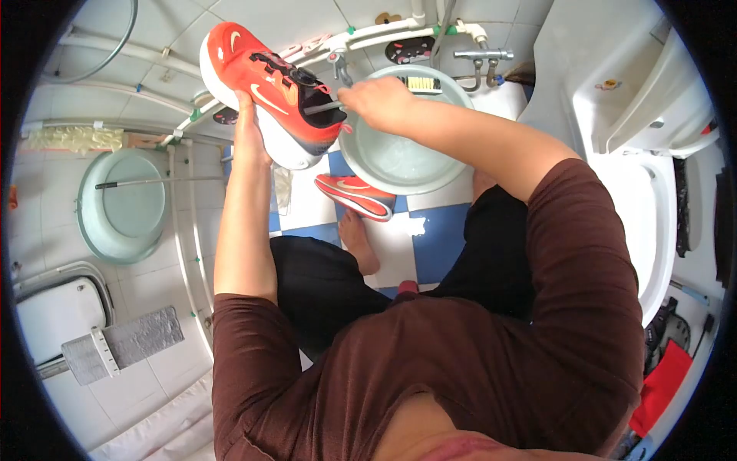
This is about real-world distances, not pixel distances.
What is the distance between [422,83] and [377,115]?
0.355 feet

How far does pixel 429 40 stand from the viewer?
0.456 m

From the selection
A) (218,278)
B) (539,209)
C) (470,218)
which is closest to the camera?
(539,209)

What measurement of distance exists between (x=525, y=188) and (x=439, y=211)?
48.5 centimetres

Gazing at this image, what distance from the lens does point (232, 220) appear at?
0.970 feet

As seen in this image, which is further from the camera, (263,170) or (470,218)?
(470,218)

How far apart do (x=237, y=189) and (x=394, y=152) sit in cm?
54.3

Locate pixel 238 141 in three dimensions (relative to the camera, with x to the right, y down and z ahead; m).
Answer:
(-0.185, -0.122, 0.282)

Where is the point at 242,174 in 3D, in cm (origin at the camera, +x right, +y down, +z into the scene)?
(-18.0, -7.5, 29.4)

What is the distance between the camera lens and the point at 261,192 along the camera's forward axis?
1.039ft

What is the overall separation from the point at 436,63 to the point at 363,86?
454 millimetres

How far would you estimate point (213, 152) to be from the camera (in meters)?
0.715

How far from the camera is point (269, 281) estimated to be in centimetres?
32.4

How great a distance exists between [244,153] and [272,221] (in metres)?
0.633

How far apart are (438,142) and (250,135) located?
252 millimetres

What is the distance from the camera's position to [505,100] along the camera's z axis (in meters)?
0.624

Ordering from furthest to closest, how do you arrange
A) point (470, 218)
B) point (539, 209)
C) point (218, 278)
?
1. point (470, 218)
2. point (218, 278)
3. point (539, 209)

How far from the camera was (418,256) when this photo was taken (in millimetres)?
732

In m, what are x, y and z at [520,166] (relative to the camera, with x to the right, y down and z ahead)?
(0.165, -0.068, 0.216)

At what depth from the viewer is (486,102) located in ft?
2.115

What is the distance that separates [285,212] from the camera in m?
0.834
